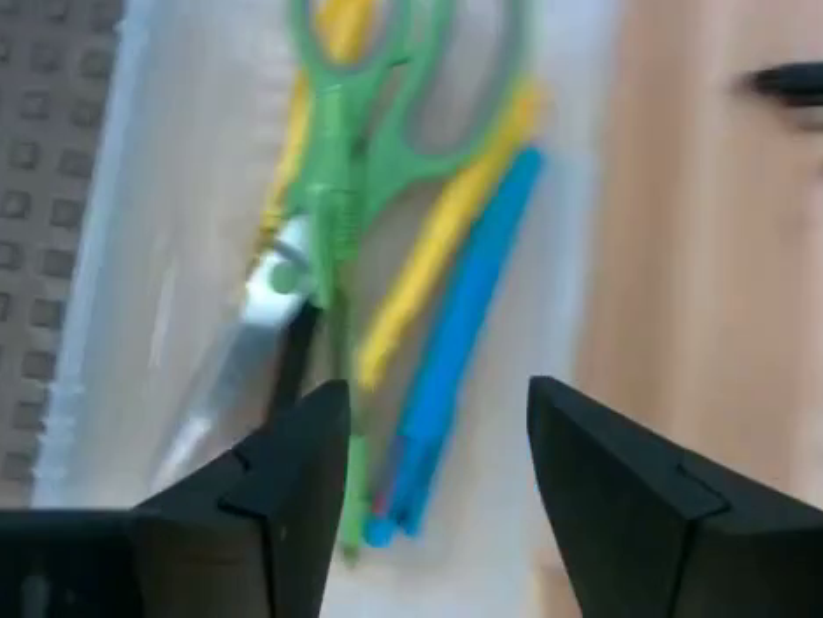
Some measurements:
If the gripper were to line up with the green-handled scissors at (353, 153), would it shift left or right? Left
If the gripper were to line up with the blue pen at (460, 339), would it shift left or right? Right
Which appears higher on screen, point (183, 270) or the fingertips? Point (183, 270)
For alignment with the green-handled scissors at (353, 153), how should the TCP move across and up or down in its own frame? 0.021 metres to the left, 0.041 metres up
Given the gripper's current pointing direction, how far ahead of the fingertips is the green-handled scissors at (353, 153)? 0.079 metres
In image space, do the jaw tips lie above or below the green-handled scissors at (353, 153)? Below
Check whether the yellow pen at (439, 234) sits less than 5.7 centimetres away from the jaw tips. No
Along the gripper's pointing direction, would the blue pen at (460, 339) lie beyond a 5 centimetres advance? Yes
